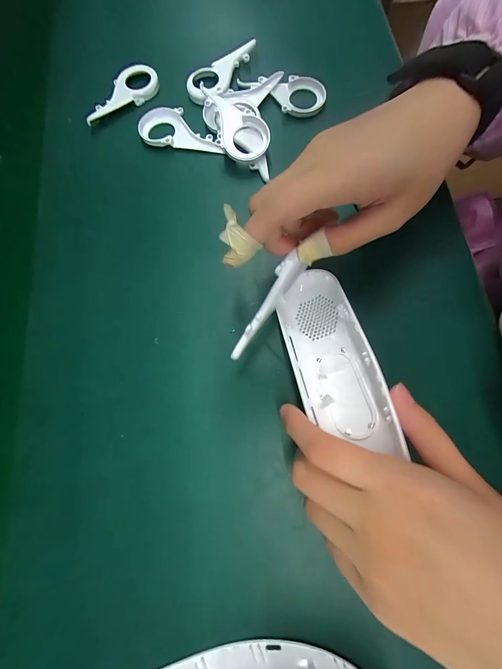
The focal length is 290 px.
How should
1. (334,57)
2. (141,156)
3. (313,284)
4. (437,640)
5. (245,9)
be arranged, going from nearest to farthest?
(437,640)
(313,284)
(141,156)
(245,9)
(334,57)

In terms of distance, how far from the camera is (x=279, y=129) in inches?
12.24

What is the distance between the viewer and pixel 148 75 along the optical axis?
0.316 metres

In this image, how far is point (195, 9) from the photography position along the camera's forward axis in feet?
1.596

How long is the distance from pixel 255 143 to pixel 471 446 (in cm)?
31.4

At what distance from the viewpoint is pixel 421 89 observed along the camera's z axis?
0.168 m

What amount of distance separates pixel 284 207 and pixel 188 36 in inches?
24.90

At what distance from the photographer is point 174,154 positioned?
297 mm

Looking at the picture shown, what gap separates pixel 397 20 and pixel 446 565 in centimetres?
75.9

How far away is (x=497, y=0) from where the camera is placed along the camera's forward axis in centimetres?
16.2

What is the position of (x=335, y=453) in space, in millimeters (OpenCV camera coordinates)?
(44, 62, 151)

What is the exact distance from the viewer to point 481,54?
0.523 ft

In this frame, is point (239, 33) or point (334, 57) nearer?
point (239, 33)

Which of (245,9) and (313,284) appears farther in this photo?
(245,9)

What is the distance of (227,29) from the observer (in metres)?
0.515

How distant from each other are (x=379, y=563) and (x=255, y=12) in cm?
72.6

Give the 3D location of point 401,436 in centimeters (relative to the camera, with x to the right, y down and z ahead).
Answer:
(8.3, 5.6, 15.9)

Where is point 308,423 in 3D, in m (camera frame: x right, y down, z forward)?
(0.034, 0.052, 0.169)

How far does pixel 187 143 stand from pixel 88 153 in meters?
0.103

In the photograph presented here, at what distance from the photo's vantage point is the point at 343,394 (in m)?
0.198

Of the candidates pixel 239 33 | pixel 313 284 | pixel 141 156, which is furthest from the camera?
pixel 239 33

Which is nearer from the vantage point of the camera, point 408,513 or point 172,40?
point 408,513

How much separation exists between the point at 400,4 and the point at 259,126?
47.2 centimetres
